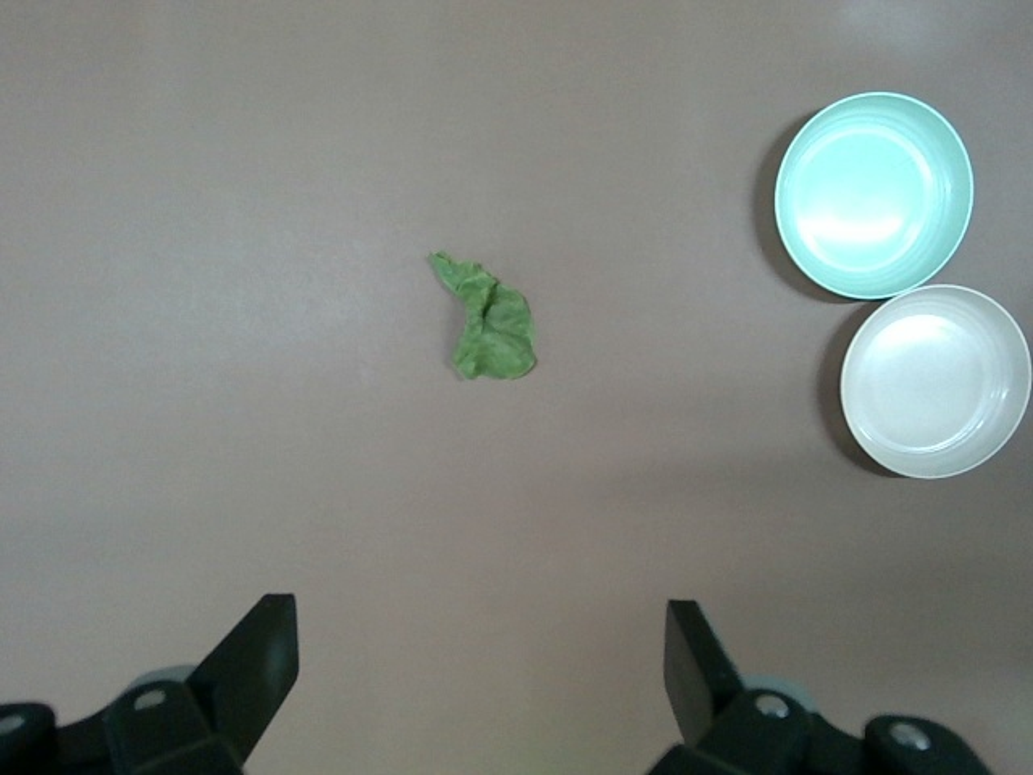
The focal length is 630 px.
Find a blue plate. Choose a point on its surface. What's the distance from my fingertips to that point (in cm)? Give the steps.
Where the fingertips would meet: pixel (482, 631), depth ≈ 16.4 cm
Blue plate: pixel (874, 186), depth ≈ 62.9 cm
Forward = object depth - fingertip depth = 62.9 - 16.4 = 46.5 cm
Right of the fingertips ≈ 36.8 cm
Down from the fingertips ≈ -27.3 cm
Total distance = √(forward² + right² + down²) = √(46.5² + 36.8² + (-27.3)²) = 65.3 cm
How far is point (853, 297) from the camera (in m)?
0.645
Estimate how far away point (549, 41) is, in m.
0.612
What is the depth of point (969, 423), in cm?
65.3
